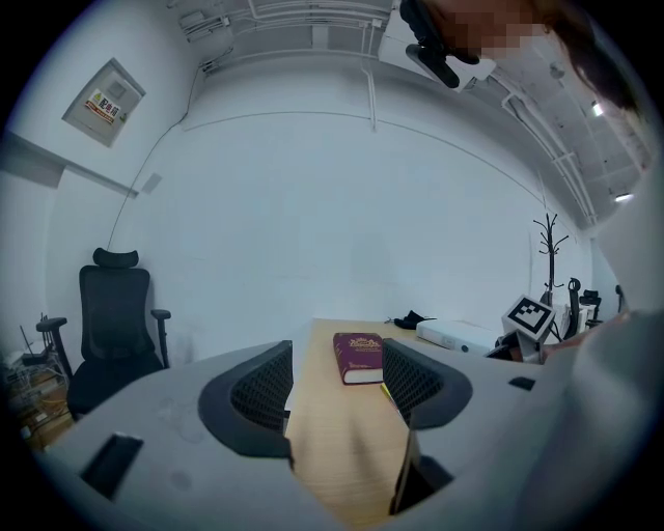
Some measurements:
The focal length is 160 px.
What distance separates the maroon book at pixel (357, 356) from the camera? about 366 millimetres
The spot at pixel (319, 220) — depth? about 828 millimetres
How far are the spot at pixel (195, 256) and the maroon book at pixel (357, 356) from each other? about 1029 millimetres
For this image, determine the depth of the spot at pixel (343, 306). about 823 millimetres
